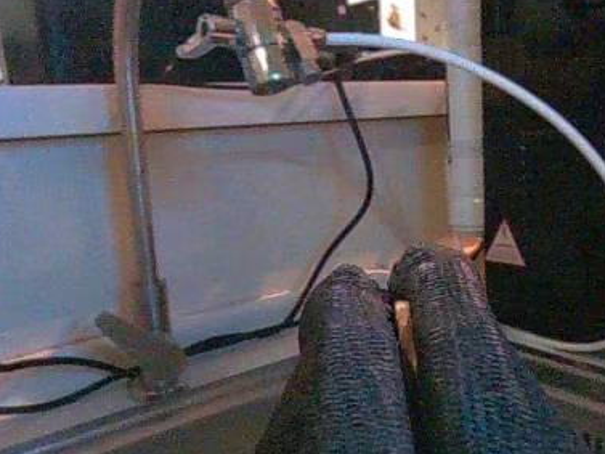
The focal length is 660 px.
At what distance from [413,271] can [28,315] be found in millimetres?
466

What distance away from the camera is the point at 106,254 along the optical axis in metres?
0.519

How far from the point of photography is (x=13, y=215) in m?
0.478

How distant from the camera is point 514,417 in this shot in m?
0.062

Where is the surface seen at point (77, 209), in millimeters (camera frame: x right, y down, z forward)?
(-170, -12, 502)

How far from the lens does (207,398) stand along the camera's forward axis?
49.6 centimetres

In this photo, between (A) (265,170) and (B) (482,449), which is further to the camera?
(A) (265,170)

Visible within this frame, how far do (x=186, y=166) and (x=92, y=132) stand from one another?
0.285ft

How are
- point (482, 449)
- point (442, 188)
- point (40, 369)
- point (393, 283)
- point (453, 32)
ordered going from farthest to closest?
1. point (442, 188)
2. point (453, 32)
3. point (40, 369)
4. point (393, 283)
5. point (482, 449)

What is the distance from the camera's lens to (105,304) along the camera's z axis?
1.718 feet

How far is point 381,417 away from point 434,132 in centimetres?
64.5

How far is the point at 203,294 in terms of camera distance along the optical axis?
578 mm

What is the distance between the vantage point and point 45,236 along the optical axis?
0.494 m

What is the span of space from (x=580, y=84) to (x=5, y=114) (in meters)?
0.416

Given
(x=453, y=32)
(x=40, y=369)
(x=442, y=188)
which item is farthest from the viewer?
(x=442, y=188)

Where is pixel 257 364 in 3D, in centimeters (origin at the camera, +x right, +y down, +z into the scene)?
(-3.7, 11.7, 54.2)

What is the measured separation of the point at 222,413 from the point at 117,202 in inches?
7.14

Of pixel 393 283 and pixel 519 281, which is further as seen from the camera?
pixel 519 281

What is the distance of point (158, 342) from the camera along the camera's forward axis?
0.465 meters

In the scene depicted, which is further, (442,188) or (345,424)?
(442,188)

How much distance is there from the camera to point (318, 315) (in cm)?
8.2

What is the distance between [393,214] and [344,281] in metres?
0.600

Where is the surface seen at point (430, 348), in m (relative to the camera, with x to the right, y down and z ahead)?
(0.015, 0.014, 0.075)
